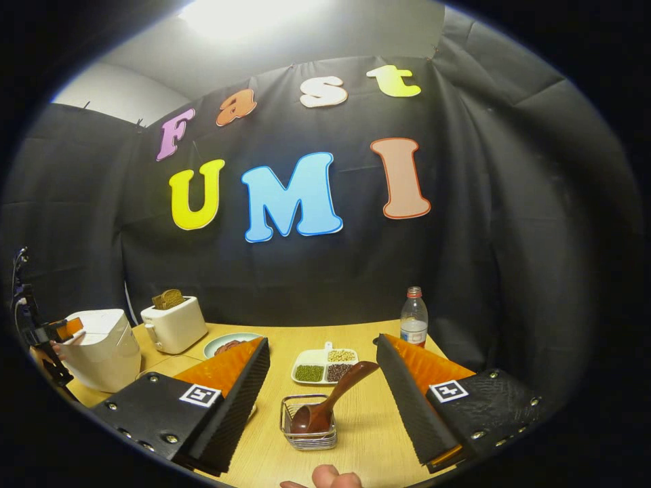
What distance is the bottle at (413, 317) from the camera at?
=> 40.3 centimetres
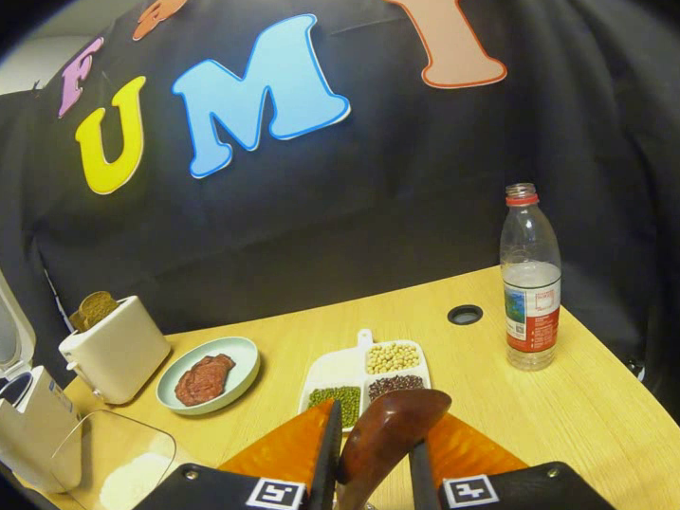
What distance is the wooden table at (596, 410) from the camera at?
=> 17.8 centimetres
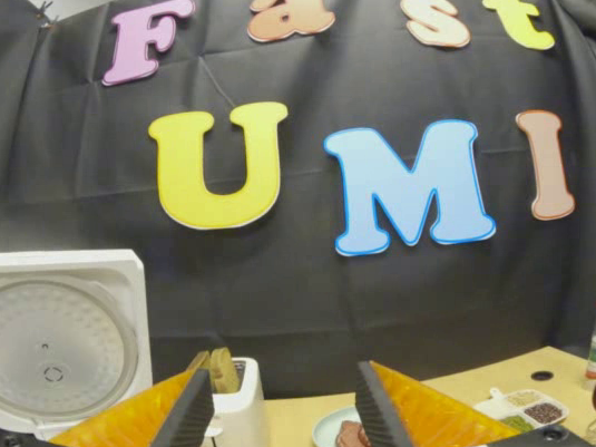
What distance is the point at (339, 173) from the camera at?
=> 80.0 centimetres
